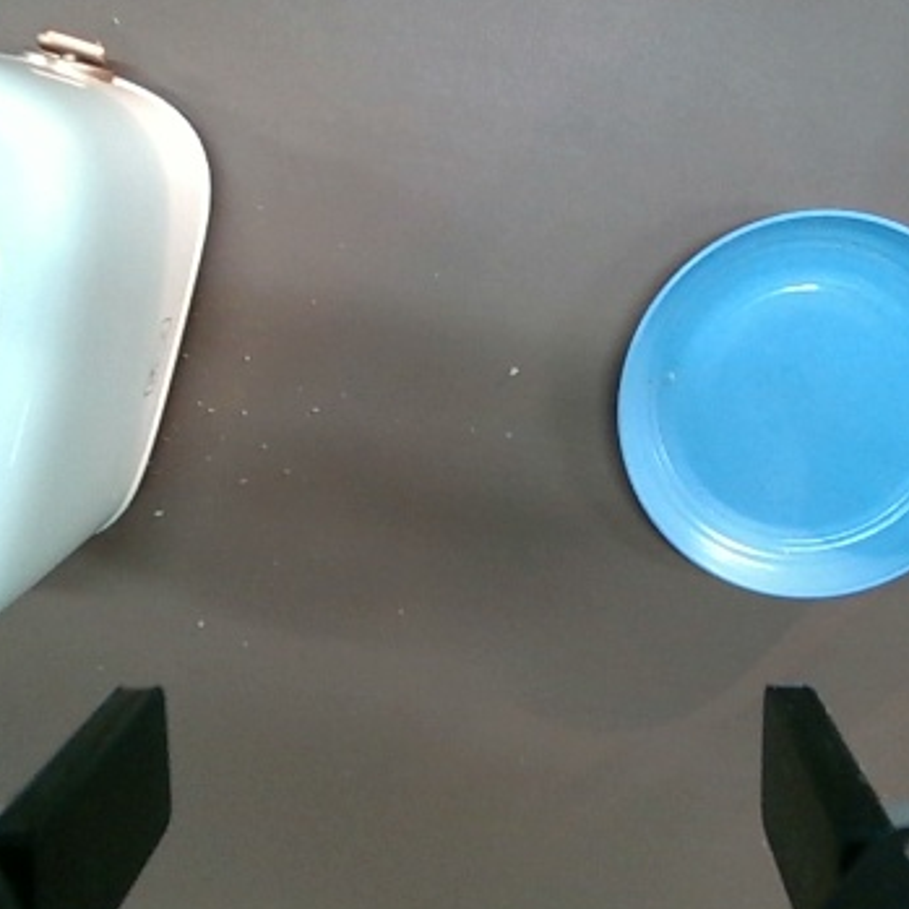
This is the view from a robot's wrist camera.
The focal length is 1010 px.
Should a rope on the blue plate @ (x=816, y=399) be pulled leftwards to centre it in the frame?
yes

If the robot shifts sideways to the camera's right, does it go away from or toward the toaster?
away from

